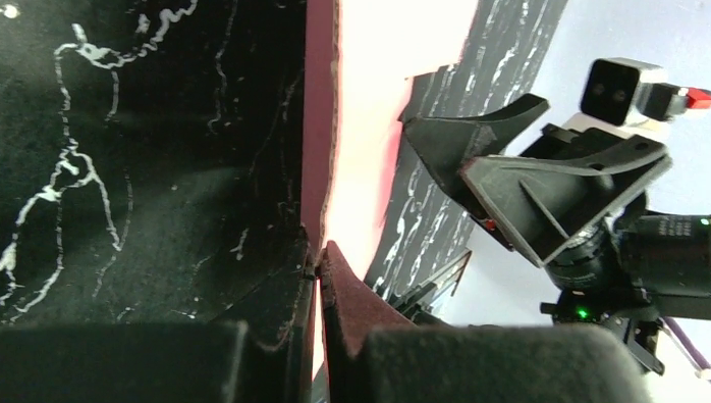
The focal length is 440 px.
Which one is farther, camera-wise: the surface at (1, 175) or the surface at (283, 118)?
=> surface at (283, 118)
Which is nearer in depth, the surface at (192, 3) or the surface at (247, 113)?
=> surface at (192, 3)
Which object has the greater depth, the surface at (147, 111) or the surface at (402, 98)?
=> surface at (402, 98)
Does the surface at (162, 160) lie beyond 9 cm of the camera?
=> Yes
